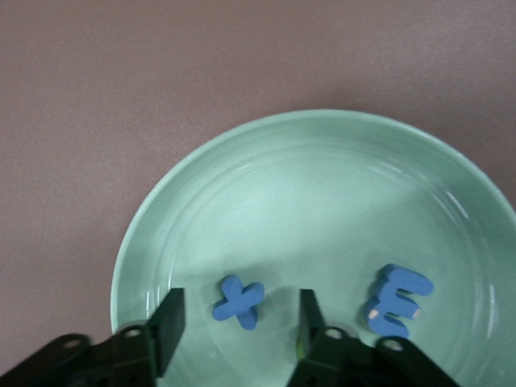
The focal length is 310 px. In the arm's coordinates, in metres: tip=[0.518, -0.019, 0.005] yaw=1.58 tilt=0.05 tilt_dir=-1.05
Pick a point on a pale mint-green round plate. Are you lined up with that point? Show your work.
Pale mint-green round plate: pixel (322, 161)
Going straight down, the gripper lands at: (240, 315)
Offset right in the picture ≈ 0.043 m
Offset up in the picture ≈ 0.079 m
Picture right, in the arm's axes = (cos(yaw), sin(yaw)) = (cos(1.58), sin(1.58)) = (-0.009, 1.000)
Picture up, in the arm's axes = (-sin(yaw), cos(yaw)) = (-1.000, -0.009)
Move = offset right × picture right + offset up × picture up = 0.043 × (-0.009, 1.000) + 0.079 × (-1.000, -0.009) = (-0.079, 0.042) m
Goal = tip + move = (0.518, -0.019) + (-0.079, 0.042) = (0.439, 0.023) m
Length of the move = √((-0.079)² + 0.042²) = 0.089 m
Lined up (within 0.02 m)? 0.089 ≥ 0.02, so no
